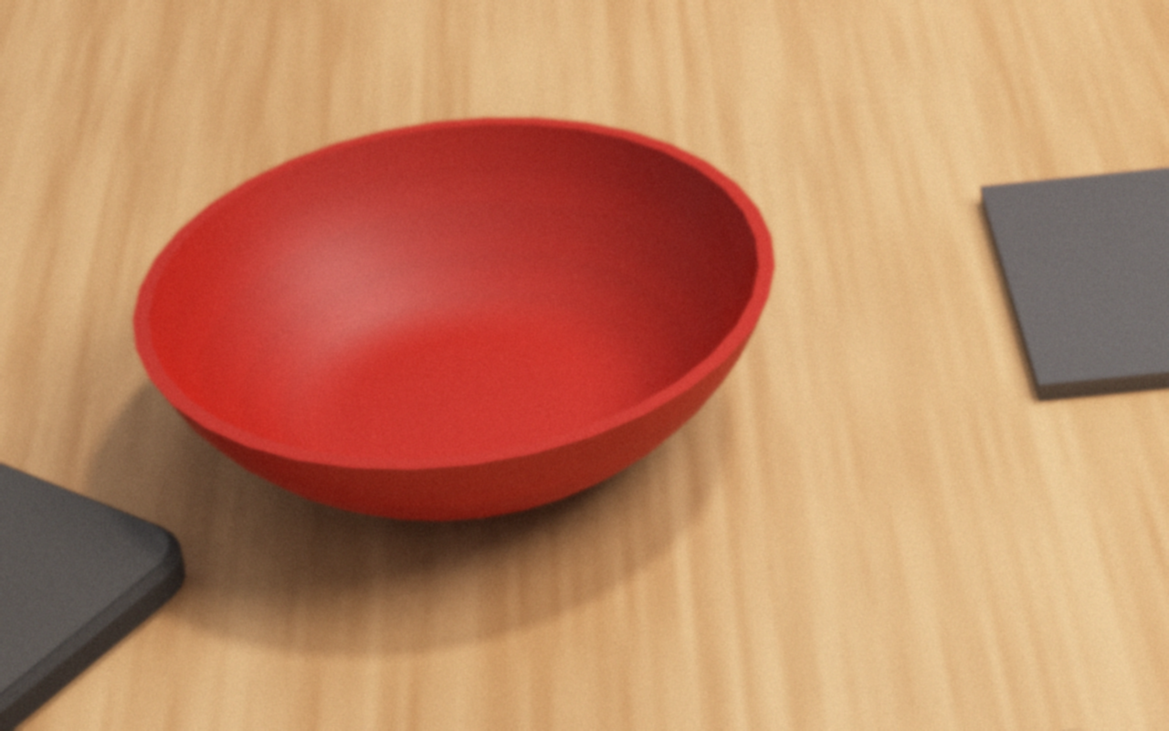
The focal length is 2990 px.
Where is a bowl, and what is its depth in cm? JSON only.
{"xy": [457, 312], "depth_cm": 58.9}
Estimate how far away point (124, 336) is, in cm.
60.2
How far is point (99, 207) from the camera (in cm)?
64.5
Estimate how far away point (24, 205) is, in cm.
64.9
